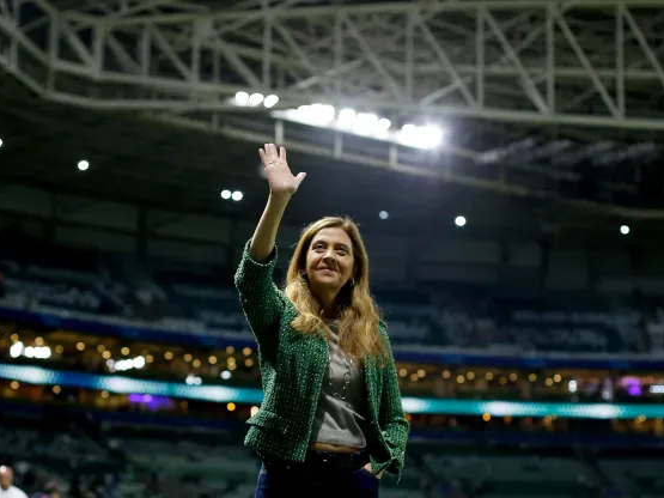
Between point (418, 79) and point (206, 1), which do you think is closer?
point (206, 1)

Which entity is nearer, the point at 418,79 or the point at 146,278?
the point at 418,79

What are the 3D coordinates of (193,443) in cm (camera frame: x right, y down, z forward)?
(-318, 445, 2806)

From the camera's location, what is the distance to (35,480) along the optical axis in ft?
77.4

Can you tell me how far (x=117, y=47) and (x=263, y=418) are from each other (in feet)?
55.8

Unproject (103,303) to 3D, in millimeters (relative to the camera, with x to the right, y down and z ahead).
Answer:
(-5305, 1264, 28472)

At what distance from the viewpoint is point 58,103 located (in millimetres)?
20966

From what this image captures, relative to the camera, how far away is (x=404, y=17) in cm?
2147

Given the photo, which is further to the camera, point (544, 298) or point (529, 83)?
point (544, 298)

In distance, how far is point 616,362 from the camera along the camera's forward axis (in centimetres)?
3040

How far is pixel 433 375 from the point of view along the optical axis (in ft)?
102

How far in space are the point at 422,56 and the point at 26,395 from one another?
11.5 meters

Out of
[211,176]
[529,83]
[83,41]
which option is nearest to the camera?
[529,83]

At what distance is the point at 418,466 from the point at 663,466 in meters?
6.15

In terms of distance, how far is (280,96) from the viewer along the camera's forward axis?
1957cm

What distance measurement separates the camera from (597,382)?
101 ft

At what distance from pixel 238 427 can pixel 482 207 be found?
321 inches

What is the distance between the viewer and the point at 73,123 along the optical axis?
2383 cm

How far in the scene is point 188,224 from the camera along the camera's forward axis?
105ft

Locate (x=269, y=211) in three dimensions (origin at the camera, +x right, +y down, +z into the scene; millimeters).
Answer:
(-157, -95, 3082)

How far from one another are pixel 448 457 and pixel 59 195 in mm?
11317

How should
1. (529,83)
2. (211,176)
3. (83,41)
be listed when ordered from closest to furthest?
(529,83) → (83,41) → (211,176)

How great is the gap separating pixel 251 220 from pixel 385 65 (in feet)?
38.9
